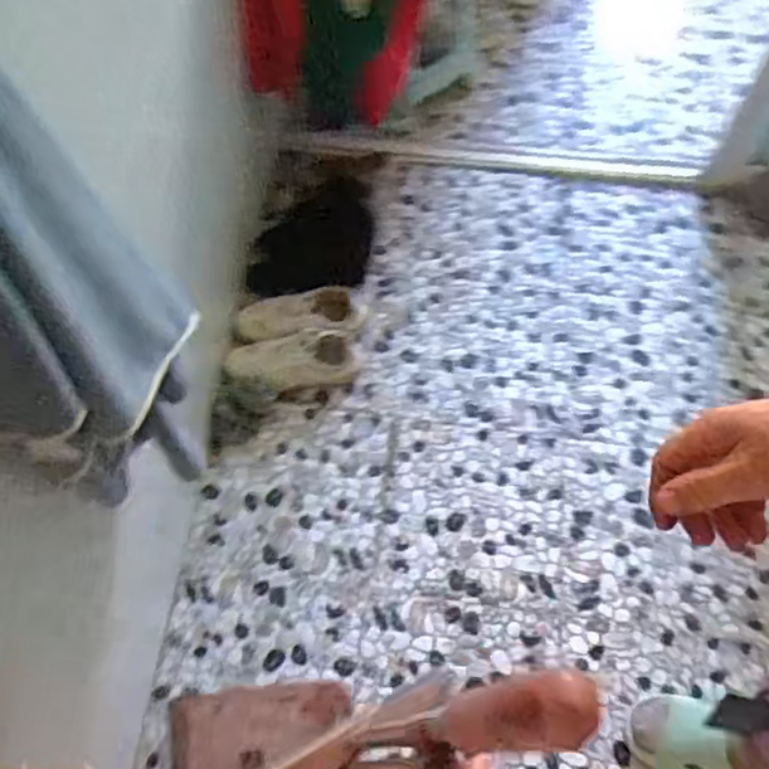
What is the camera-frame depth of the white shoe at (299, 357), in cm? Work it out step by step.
Opposite edges: (223, 370), (357, 354)
True size parallel to the image plane: about 23.3 cm
Size in the image = sqrt((357 - 223)^2 + (370 - 354)^2) = 135 px
Focal length: about 790 px
Distance from the camera = focal length * true size / size in the image = 790 * 23.3 / 135 = 136.3 cm
